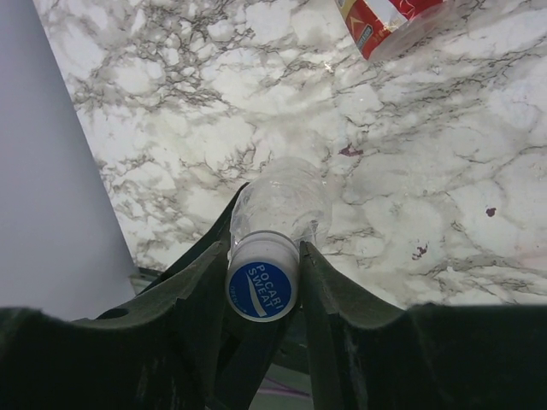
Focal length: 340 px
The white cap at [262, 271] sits 22 mm from the gripper's fingertips.
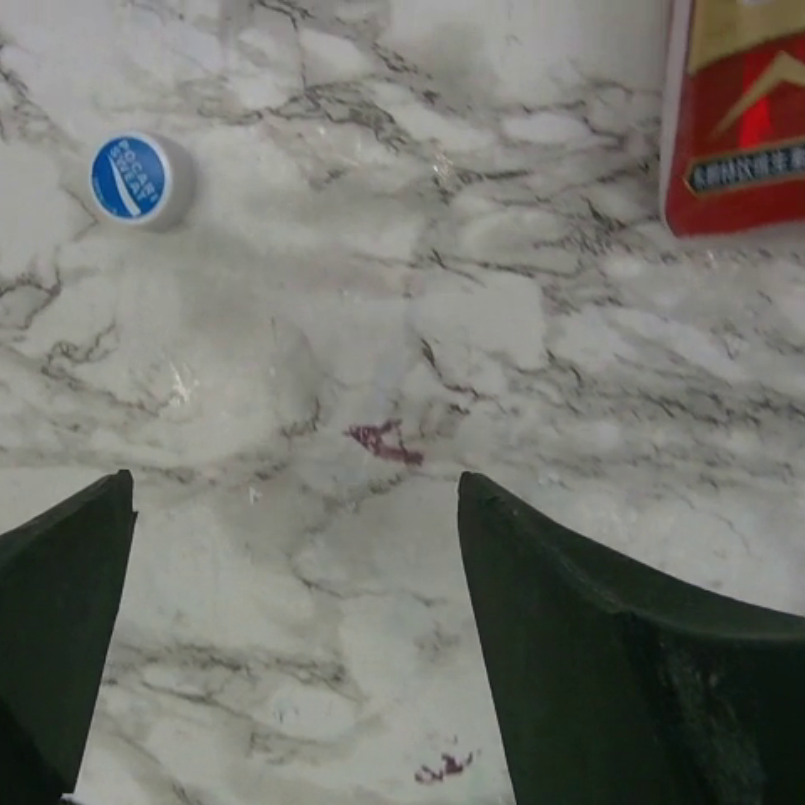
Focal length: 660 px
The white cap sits 118 mm from the gripper's fingertips.
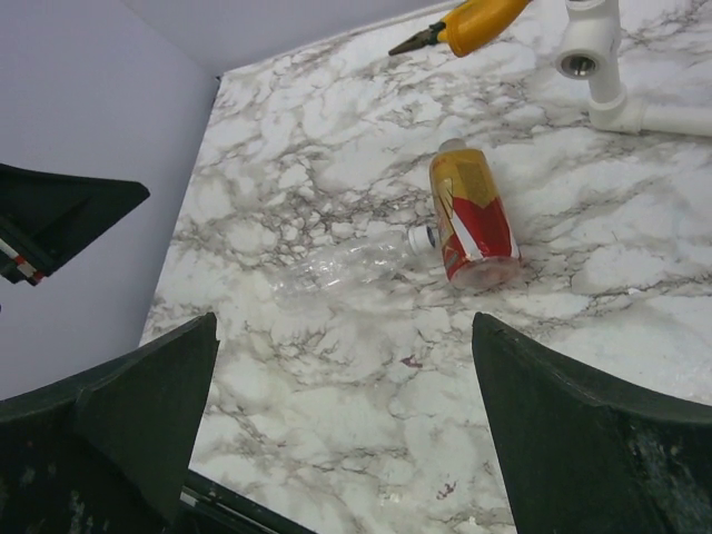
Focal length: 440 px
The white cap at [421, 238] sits 348 mm from the gripper's fingertips.
